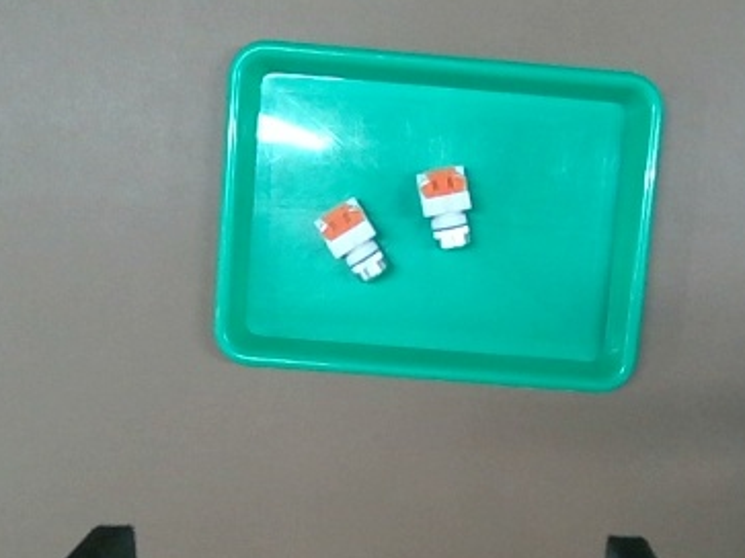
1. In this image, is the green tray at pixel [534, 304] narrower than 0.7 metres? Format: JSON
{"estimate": true}
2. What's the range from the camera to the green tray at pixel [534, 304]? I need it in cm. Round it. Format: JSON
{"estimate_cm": 66}
